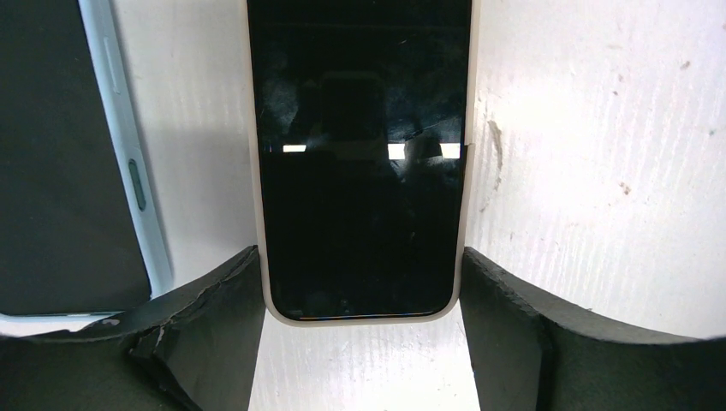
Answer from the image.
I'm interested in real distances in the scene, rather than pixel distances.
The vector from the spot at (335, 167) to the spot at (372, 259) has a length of 3.4 centimeters.
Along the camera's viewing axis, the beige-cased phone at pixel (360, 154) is 11.6 centimeters out.
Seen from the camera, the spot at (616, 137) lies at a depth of 13.5 centimeters.
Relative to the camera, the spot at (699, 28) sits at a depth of 12.4 centimeters.
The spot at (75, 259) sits 13.7 centimeters from the camera.
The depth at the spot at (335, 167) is 11.7 centimeters.
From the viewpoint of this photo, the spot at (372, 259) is 12.7 centimeters away.
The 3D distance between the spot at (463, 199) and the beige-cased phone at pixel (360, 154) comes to 3.8 centimeters.
